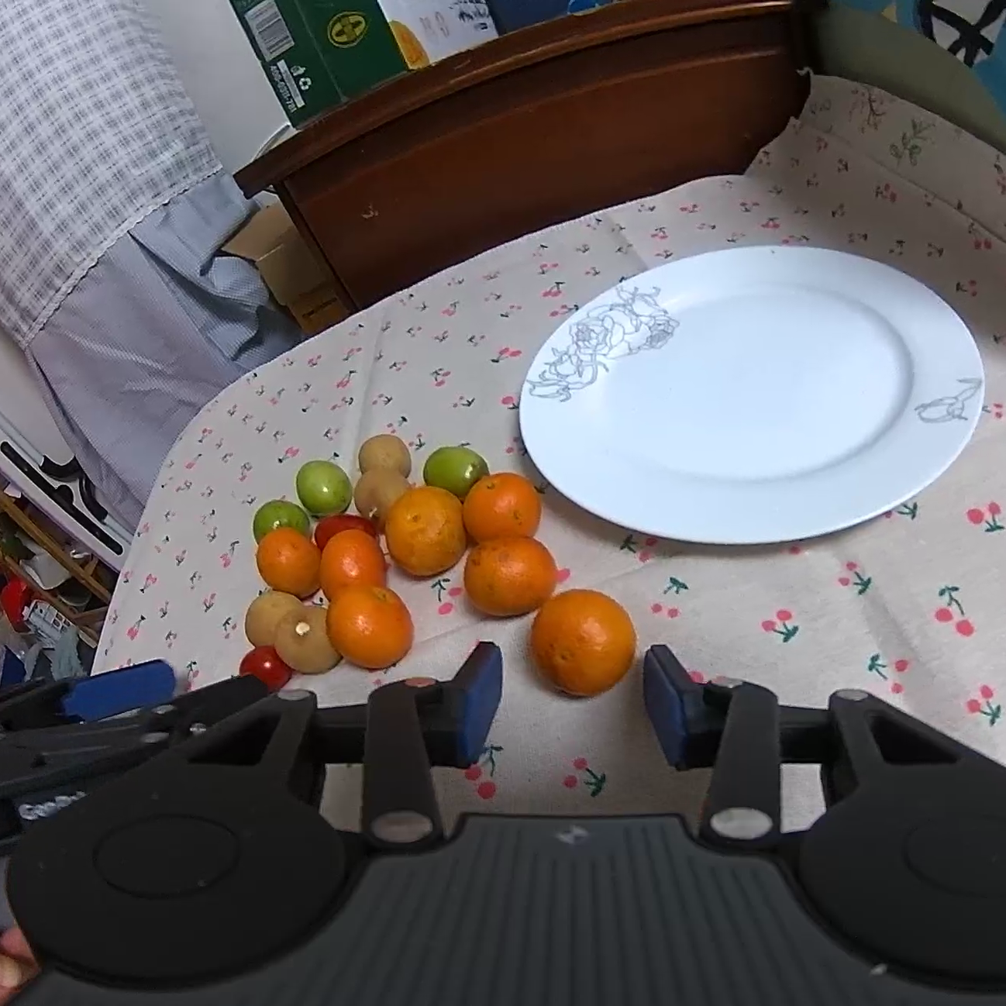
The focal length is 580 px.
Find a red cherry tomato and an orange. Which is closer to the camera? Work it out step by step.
Red cherry tomato: pixel (261, 656), depth ~ 20.8 cm
Orange: pixel (584, 645), depth ~ 15.9 cm
Depths: 15.9 < 20.8
Closer: orange
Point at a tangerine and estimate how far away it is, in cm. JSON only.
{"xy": [369, 621], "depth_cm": 19.1}
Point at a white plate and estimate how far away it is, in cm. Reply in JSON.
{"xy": [731, 397], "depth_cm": 23.3}
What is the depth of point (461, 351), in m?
0.336
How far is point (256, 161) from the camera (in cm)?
35.8
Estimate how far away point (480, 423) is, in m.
0.284
